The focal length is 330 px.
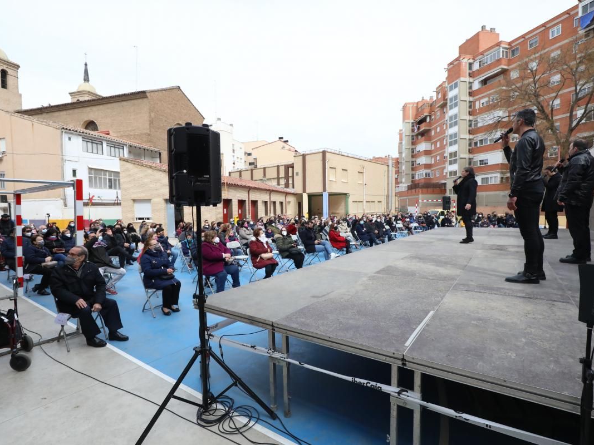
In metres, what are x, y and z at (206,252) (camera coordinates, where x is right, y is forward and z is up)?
(-1.66, 6.01, -0.55)

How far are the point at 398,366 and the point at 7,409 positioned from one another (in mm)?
3368

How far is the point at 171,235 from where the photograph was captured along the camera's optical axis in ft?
67.3

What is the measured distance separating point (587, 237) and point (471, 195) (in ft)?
7.29

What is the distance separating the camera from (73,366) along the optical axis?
3.68 meters

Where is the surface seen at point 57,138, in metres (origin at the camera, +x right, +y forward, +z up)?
(-16.50, 22.53, 5.80)

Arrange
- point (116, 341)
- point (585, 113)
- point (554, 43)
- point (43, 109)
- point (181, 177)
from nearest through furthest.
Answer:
point (181, 177) < point (116, 341) < point (585, 113) < point (554, 43) < point (43, 109)

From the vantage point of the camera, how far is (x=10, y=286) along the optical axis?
7.46 metres

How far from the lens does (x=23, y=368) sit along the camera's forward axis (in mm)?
3563

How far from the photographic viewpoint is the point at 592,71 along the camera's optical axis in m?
20.7

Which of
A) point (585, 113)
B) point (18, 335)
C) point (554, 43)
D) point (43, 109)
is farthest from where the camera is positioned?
point (43, 109)

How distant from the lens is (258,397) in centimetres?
288

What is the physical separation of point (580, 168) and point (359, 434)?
14.1 feet

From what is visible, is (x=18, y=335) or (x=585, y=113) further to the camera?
(x=585, y=113)

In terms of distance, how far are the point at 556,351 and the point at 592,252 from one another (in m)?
4.73

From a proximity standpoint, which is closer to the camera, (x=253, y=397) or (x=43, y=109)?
(x=253, y=397)

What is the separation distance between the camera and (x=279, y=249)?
8015 millimetres

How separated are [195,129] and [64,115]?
38.9m

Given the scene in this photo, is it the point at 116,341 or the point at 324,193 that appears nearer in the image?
the point at 116,341

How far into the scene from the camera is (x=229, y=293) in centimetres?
373

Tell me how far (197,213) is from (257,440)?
70.7 inches

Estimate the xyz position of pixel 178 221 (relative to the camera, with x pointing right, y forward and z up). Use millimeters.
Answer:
(-7738, 21383, 87)

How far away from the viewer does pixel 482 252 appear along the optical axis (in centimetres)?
596
